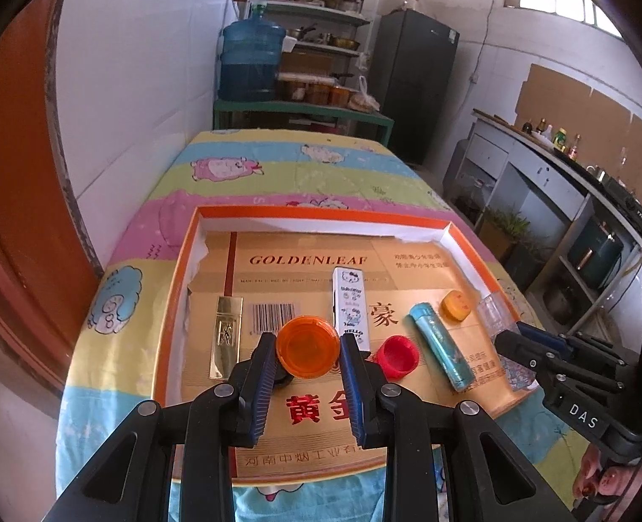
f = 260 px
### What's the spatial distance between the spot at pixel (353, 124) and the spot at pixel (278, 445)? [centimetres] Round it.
About 255 cm.

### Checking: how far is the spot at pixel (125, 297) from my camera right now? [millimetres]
About 173 mm.

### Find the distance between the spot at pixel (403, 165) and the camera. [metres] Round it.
About 0.56 m.

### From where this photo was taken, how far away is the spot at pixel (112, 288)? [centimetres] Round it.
About 18 cm.

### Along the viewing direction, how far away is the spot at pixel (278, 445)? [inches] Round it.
About 5 in.

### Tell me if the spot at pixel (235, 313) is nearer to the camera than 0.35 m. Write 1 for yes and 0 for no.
1

